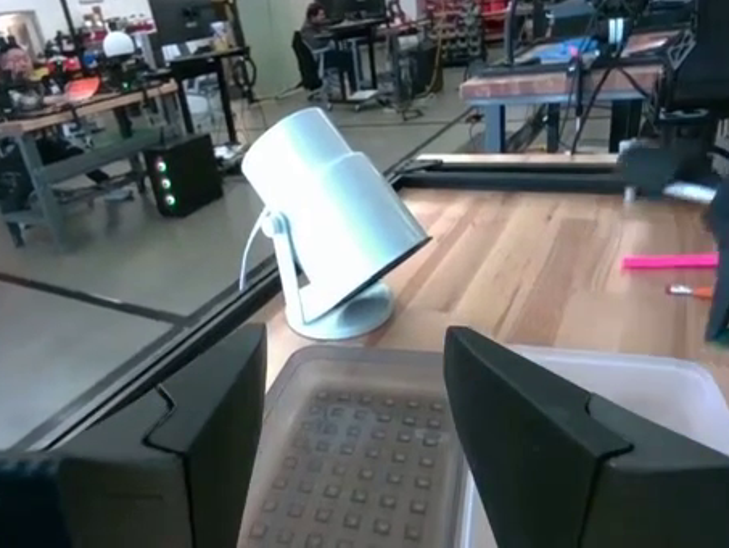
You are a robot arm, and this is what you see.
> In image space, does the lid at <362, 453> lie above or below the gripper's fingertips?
Below.
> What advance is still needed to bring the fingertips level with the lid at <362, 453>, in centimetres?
About 17.6 cm.
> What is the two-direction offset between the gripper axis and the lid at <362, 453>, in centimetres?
Right 1.9 cm / down 17.4 cm.
